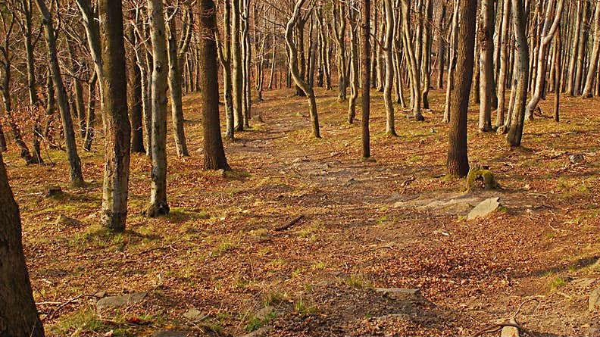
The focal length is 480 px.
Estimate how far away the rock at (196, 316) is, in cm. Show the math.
Opposite edges: (182, 315), (207, 315)
True size ~ 28.3 cm
Size in the image = 207 - 182 = 25 px
Distance from the camera = focal length * true size / size in the image = 480 * 28.3 / 25 = 543.4 cm
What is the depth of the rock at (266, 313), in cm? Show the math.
Opposite edges: (255, 318), (276, 308)
True size ~ 25.4 cm
Size in the image = sqrt((276 - 255)**2 + (318 - 308)**2) = 23 px
Distance from the camera = focal length * true size / size in the image = 480 * 25.4 / 23 = 530.1 cm
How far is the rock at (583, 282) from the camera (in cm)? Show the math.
Opposite edges: (571, 282), (595, 282)
True size ~ 30.0 cm
Size in the image = 595 - 571 = 24 px
Distance from the camera = focal length * true size / size in the image = 480 * 30.0 / 24 = 600.0 cm
